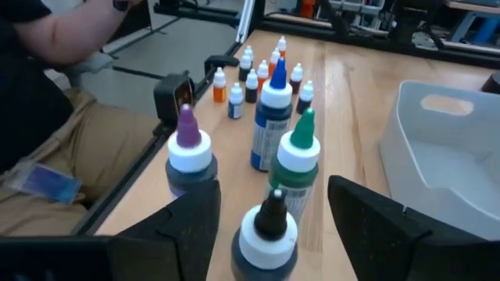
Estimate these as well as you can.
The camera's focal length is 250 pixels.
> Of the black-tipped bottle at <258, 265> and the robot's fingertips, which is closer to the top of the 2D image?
The robot's fingertips are closer to the top edge than the black-tipped bottle at <258, 265>.
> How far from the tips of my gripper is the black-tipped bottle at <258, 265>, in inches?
It's 1.7 inches.
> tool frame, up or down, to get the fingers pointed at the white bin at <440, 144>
Shift down.
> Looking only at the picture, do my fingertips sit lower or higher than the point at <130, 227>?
In the picture, the fingertips appear higher than the point at <130, 227>.
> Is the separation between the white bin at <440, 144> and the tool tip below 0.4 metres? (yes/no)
Yes.
